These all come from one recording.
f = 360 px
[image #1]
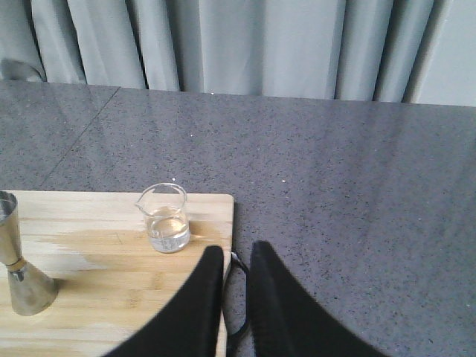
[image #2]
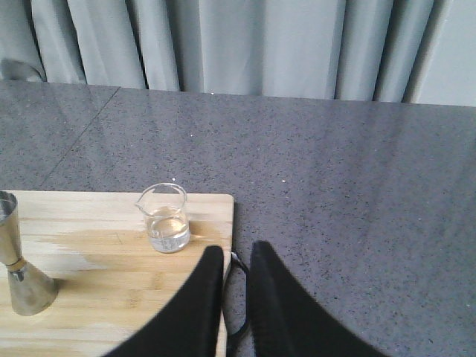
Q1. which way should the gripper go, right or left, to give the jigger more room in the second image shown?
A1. right

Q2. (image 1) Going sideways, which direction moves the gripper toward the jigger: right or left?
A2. left

